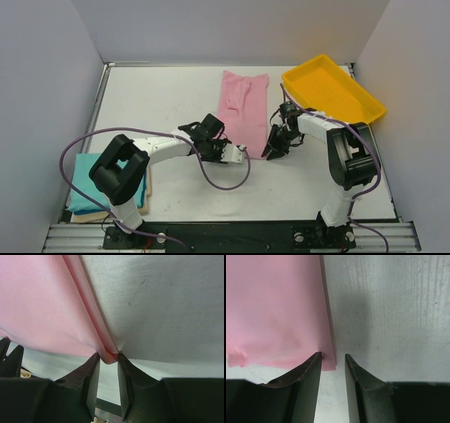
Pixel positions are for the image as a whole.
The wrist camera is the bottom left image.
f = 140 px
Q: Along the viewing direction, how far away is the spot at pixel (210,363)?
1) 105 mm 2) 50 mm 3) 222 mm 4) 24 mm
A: 1
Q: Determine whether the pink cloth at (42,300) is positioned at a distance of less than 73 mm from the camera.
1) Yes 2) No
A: 2
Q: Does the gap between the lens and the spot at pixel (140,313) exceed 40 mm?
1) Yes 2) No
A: 1
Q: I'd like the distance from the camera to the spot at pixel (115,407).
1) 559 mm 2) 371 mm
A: 2
